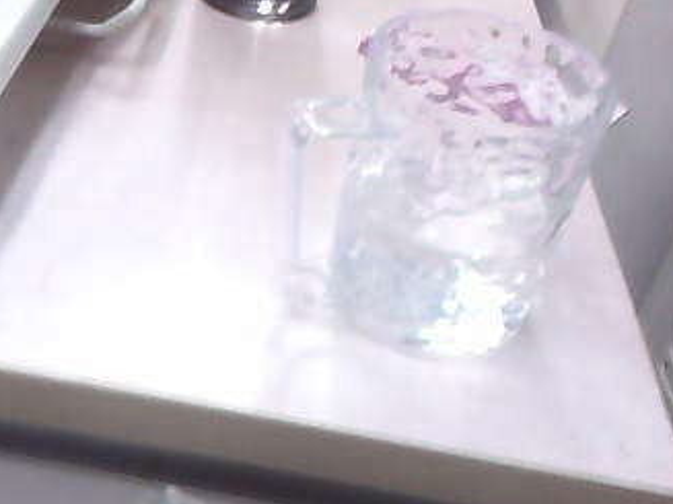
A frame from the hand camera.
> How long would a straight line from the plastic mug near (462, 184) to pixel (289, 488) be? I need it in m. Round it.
0.12 m
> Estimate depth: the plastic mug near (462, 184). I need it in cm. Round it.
28 cm
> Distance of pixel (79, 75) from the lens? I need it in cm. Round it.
44 cm
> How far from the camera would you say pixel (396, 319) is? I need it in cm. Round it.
33 cm
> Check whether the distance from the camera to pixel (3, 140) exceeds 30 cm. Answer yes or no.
Yes
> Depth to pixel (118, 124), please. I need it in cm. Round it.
41 cm
